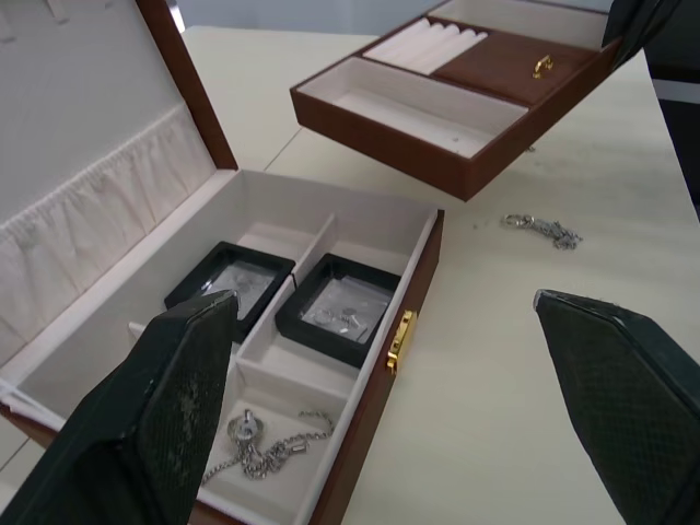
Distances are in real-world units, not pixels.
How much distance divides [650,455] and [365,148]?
0.254 metres

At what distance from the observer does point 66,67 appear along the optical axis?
0.805ft

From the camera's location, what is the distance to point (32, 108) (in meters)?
0.233

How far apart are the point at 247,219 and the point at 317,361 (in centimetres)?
14.9

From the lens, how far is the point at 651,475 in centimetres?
6.5

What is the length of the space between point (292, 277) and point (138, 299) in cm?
10.2

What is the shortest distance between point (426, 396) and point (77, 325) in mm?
212

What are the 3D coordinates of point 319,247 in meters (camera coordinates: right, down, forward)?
(-0.022, -0.011, 0.330)

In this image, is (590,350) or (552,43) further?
(552,43)

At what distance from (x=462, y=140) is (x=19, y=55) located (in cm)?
25.5

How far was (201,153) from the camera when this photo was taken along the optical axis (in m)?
0.346

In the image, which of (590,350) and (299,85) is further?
(299,85)

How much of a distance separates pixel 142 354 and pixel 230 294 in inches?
1.22

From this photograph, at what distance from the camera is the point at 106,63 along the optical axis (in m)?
0.266

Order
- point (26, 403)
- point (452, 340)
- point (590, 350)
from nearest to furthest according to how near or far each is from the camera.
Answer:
1. point (590, 350)
2. point (26, 403)
3. point (452, 340)

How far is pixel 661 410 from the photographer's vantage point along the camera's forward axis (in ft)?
0.204

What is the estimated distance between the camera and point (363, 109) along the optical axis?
0.329 meters

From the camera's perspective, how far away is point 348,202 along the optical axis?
320mm

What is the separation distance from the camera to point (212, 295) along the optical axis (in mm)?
93

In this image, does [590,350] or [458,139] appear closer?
[590,350]

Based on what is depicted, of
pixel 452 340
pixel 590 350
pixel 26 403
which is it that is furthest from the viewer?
pixel 452 340

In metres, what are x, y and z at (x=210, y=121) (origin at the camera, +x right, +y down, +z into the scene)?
(-0.106, -0.108, 0.331)

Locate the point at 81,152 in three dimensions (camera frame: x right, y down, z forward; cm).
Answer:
(-16.3, -6.7, 26.1)
